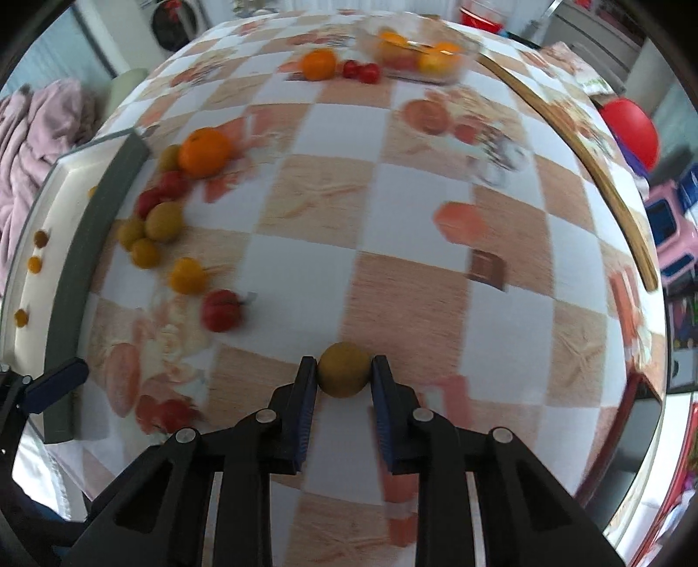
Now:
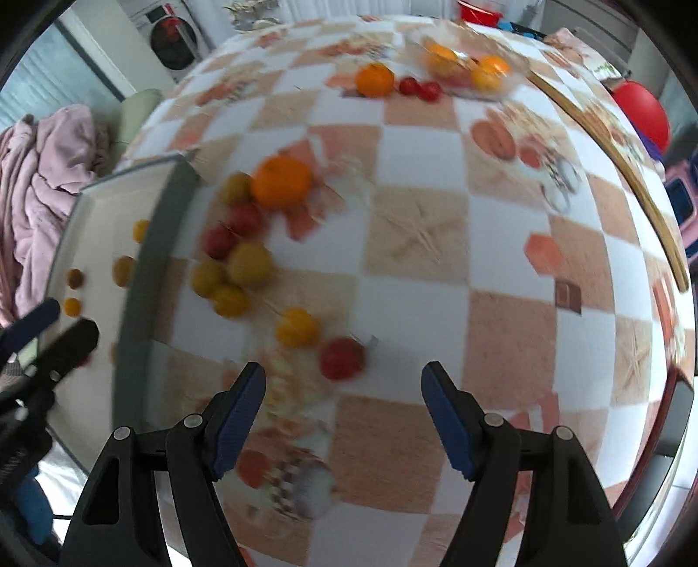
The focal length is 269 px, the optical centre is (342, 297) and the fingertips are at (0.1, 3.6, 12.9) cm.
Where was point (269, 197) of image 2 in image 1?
[190, 164]
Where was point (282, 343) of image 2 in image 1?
[179, 294]
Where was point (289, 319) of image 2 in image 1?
[179, 269]
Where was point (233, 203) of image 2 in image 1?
[165, 170]
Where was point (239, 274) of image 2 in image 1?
[153, 229]
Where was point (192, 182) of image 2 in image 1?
[143, 154]
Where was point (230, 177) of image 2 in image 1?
[167, 148]
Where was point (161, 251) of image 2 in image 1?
[106, 214]
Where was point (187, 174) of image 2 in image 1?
[138, 147]
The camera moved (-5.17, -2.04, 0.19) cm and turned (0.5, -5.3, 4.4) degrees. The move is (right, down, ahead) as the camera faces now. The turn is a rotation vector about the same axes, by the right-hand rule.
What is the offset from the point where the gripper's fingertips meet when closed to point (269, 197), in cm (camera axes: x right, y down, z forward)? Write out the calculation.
In image 1: (190, 164)
Lens distortion: too large to triangulate
Depth by eye: about 15.4 cm
Right of the camera: about -4.5 cm
Down from the camera: about -6.2 cm
From the fingertips = (right, down, depth) - fingertips = (-4.5, -6.2, 15.4) - (0.1, 3.6, 12.9) = (-4.6, -9.8, 2.5) cm
Between the fingers? no
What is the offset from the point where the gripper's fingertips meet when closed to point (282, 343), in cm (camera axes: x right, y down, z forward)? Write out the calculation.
In image 1: (179, 294)
Lens distortion: too large to triangulate
Depth by eye: about 14.0 cm
Right of the camera = (x - centre x) * depth / focal length = (282 - 342) * 14.0 / 269 = -3.1 cm
Down from the camera = (y - centre y) * depth / focal length = (343 - 297) * 14.0 / 269 = 2.4 cm
From the fingertips = (right, down, depth) - fingertips = (-3.1, 2.4, 14.0) - (0.1, 3.6, 12.9) = (-3.2, -1.2, 1.1) cm
Between the fingers? maybe
